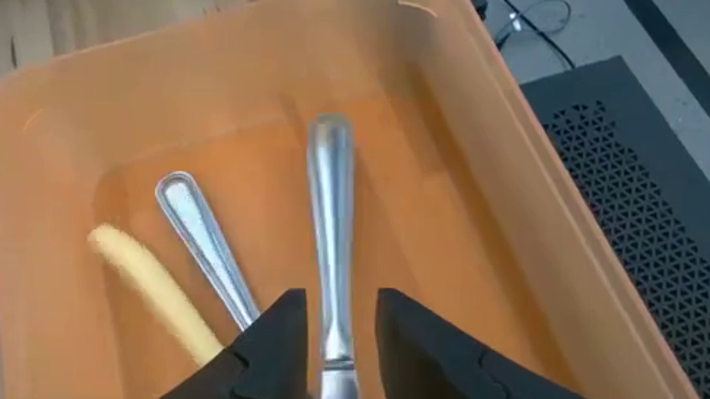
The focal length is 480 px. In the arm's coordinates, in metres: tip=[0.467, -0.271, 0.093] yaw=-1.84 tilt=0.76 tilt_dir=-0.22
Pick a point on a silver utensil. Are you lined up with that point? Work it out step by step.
Silver utensil: at (330, 193)
Where the gripper would land if lowered vertically: (340, 351)
Error right in the picture ≈ -0.002 m
Error up in the picture ≈ 0.068 m
Picture right, in the arm's axes = (cos(yaw), sin(yaw)) = (cos(-1.84), sin(-1.84)) = (-0.266, -0.964)
Picture up, in the arm's axes = (-sin(yaw), cos(yaw)) = (0.964, -0.266)
Move = error right × picture right + error up × picture up = -0.002 × (-0.266, -0.964) + 0.068 × (0.964, -0.266) = (0.066, -0.016) m
Goal = tip + move = (0.467, -0.271) + (0.066, -0.016) = (0.533, -0.287) m
Length of the move = √(0.066² + (-0.016)²) = 0.068 m
Lined up (within 0.02 m)? 0.068 ≥ 0.02, so no
